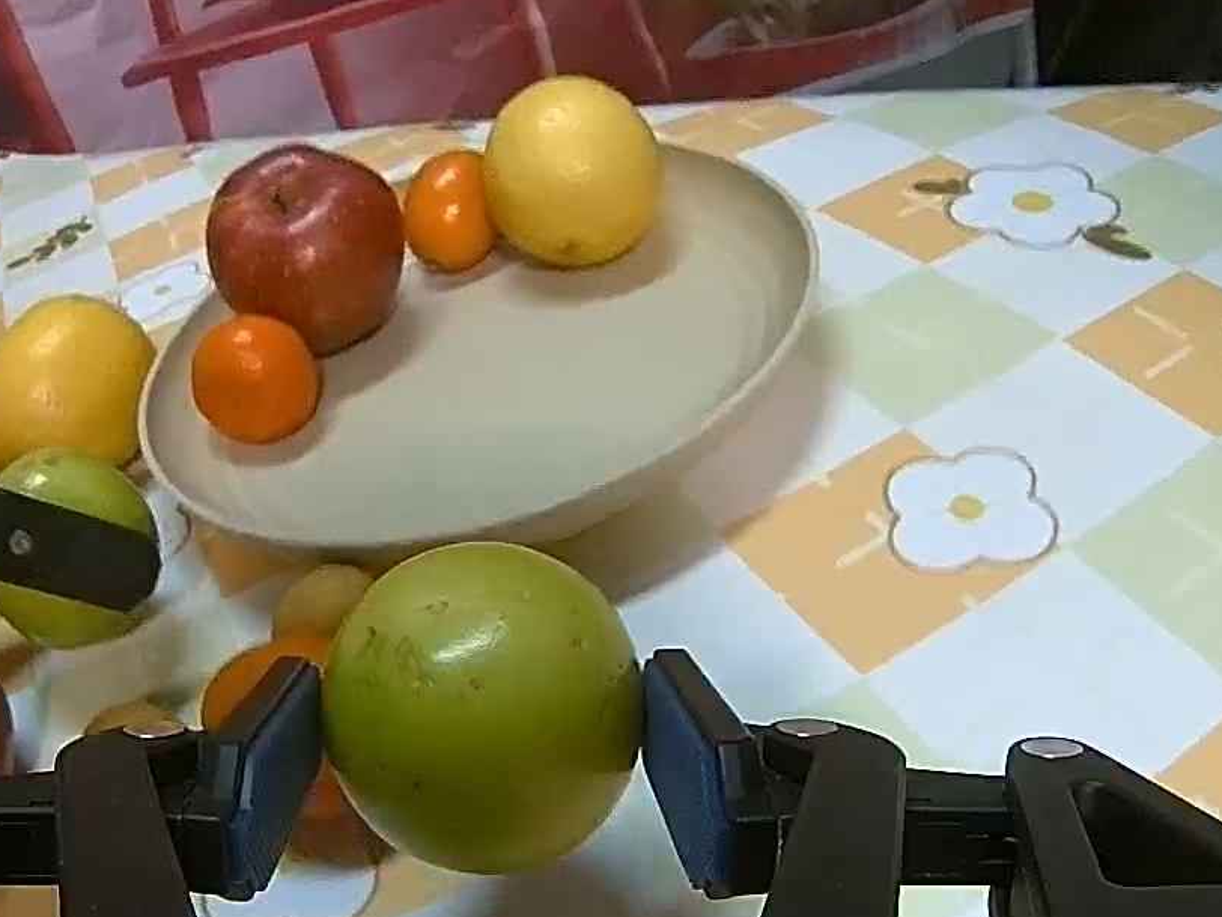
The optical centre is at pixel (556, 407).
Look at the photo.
In the camera's frame, with x right, y down, z forward, what is the (x, y, z) position of the apple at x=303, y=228 in centimeters?
[-5.2, -5.4, 32.0]
